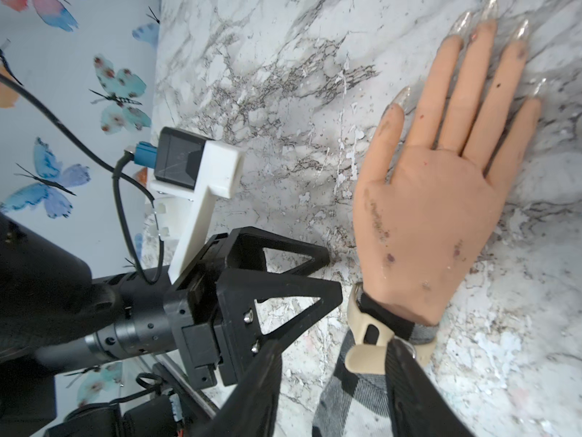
[INFO] TCP to the sleeve along tool axis: 2.1 centimeters
[INFO] Vertical fingertip aim correction toward the sleeve (wrist cam): Down
[INFO] the sleeve sideways correction: 0.8 centimeters to the right
